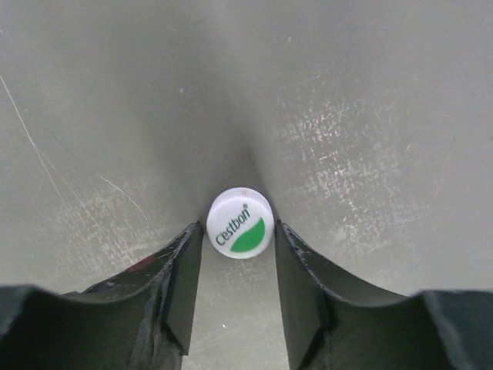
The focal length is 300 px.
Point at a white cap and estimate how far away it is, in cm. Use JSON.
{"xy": [239, 222], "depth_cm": 14.0}
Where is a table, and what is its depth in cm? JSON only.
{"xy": [370, 92], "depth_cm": 13.9}
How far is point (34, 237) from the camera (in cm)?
15.6
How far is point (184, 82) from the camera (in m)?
0.14
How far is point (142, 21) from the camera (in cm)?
13.0
